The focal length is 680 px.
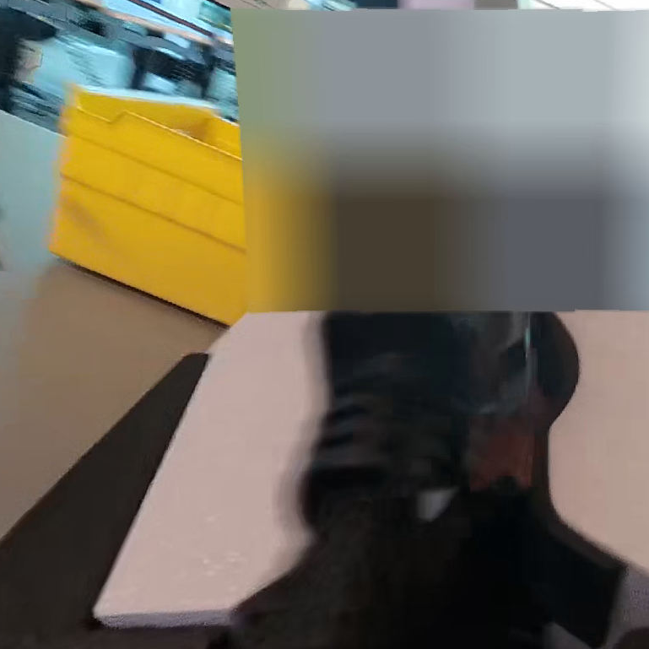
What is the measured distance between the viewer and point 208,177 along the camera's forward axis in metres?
0.417

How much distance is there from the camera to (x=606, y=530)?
0.217 ft

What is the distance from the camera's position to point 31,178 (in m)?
0.610

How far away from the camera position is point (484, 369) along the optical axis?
90mm

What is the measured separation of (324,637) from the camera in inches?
2.52

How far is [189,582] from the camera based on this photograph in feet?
0.233

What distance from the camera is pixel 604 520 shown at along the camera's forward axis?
67 millimetres
